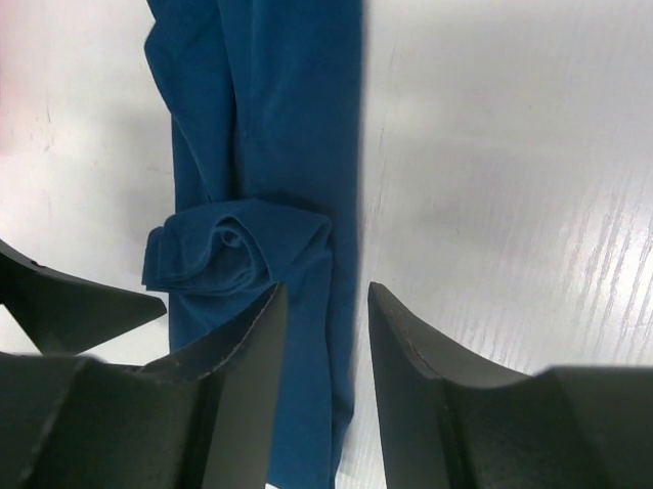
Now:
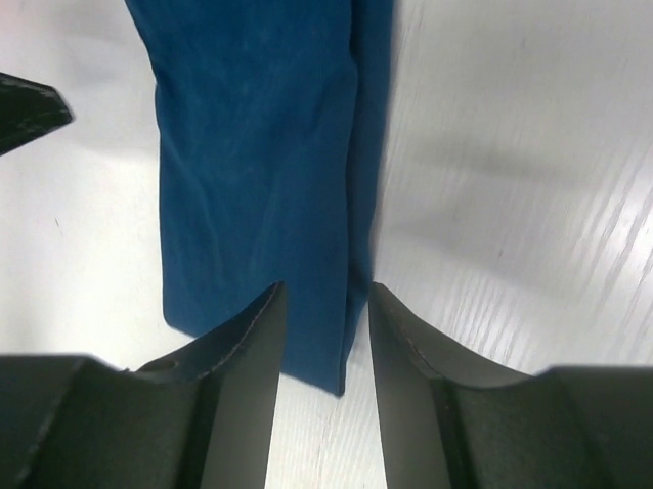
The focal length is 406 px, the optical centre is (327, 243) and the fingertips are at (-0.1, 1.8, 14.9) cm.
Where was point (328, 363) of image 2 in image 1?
[319, 479]
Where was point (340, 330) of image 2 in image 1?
[328, 452]
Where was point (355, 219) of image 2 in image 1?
[335, 357]
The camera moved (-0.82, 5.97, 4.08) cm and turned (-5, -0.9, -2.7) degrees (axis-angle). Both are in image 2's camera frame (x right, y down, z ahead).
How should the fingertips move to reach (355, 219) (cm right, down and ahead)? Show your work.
Same point in image 1: (335, 357)
Lens distortion: small
Corrected for the turn = (335, 357) rotated by (5, 0.9, 2.7) degrees = (337, 320)
Shift in y = 320 − 219 = 101 px
Pixels from centre = 320 − 243 = 77 px
Depth = (focal length × move down − pixels from centre × move ahead) / shift = (406 × 5.97 − 77 × 4.08) / 101 = (2423.82 − 314.16) / 101 = 2109.66 / 101 = 20.9 cm
Right of the camera = (x − centre x) × depth / focal length = (355 − 327) × 20.9 / 406 = 1.4 cm
Down from the camera = (y − centre y) × depth / focal length = (219 − 243) × 20.9 / 406 = -1.2 cm
Offset = (right, down, depth) − fingertips = (1.4, -1.2, 20.9) − (-0.1, 1.8, 14.9) = (1.5, -3.0, 6.0) cm
Is that point where the fingertips would close? no
